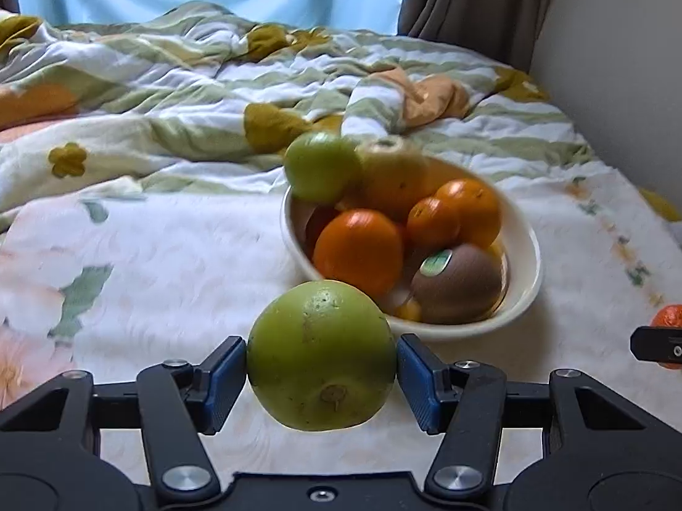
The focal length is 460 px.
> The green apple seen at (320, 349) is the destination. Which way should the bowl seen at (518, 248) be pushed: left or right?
left
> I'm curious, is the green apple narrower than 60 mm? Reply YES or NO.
YES
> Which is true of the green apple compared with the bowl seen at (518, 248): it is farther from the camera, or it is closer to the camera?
closer
